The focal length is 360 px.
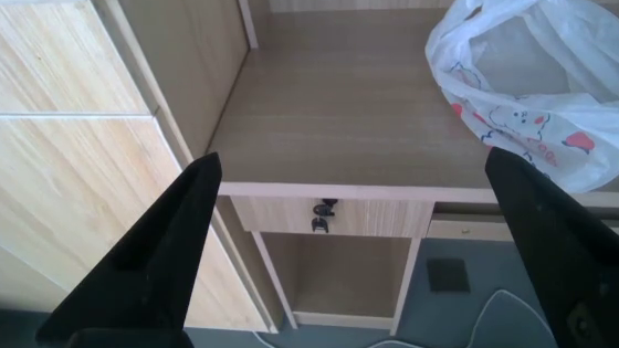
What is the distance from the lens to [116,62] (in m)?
0.340

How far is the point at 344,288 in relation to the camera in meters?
0.899

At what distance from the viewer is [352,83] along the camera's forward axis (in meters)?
0.559

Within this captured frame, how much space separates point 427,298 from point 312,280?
0.330 metres

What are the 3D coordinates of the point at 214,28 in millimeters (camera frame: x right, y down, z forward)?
(-131, -203, 506)

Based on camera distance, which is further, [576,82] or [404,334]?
[404,334]

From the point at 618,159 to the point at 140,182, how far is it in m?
0.549

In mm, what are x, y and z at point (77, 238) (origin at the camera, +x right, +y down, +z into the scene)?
(-385, 107, 606)

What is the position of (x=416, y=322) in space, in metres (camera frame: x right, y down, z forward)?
(0.285, 0.396, 0.948)

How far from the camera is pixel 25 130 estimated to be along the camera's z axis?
42.1cm

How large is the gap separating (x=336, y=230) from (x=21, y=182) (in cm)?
44.1

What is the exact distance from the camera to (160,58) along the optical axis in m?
0.381

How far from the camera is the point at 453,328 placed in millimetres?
935

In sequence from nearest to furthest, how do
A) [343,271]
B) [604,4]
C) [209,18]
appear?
[209,18]
[604,4]
[343,271]

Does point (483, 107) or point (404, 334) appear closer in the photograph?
point (483, 107)

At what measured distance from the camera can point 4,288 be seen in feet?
2.719

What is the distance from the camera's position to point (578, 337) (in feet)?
0.268

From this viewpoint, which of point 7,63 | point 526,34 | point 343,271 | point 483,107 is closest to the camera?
point 7,63

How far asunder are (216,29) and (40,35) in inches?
8.85

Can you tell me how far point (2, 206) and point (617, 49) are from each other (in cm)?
88.7

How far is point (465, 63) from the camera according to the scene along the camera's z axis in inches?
21.44

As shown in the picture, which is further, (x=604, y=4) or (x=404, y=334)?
(x=404, y=334)

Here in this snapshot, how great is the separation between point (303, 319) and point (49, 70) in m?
0.776
